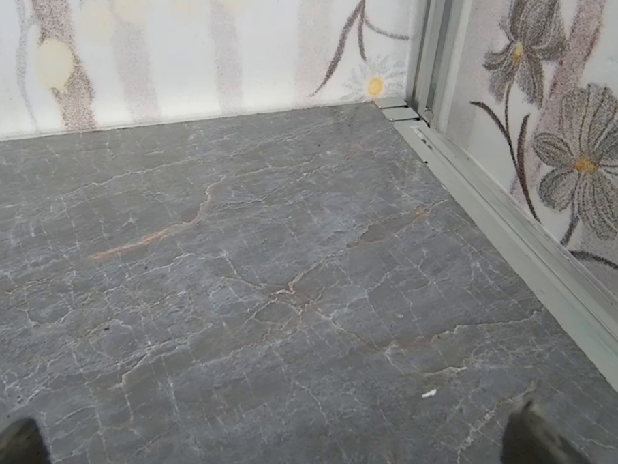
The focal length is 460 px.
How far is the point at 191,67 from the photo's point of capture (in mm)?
466

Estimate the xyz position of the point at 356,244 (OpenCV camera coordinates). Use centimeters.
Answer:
(3.2, 0.6, 32.4)

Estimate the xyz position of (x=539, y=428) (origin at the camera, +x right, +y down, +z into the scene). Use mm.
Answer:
(43, 34, 97)

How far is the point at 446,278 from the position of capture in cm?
30.5

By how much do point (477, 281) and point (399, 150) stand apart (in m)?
0.151

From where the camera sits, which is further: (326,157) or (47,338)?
(326,157)

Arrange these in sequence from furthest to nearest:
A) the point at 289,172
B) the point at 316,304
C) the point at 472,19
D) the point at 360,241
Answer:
1. the point at 472,19
2. the point at 289,172
3. the point at 360,241
4. the point at 316,304

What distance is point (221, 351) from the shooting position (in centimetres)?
25.6

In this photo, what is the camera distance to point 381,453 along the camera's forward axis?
223mm

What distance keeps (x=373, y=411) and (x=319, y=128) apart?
270mm

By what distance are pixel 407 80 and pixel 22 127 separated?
42.7 centimetres

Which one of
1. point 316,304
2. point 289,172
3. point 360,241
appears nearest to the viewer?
point 316,304

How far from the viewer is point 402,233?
0.335 metres

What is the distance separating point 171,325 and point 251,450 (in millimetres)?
81

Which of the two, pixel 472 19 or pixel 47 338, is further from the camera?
pixel 472 19

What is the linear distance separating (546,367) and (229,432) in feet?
0.545

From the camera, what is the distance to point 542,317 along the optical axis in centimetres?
28.5

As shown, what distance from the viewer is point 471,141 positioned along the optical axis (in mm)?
490

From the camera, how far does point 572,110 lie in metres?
0.365

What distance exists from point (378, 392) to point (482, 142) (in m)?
0.313

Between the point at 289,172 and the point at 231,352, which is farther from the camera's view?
the point at 289,172

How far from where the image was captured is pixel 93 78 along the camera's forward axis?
44.3cm

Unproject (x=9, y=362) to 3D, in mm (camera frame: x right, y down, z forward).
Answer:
(-160, 64, 242)
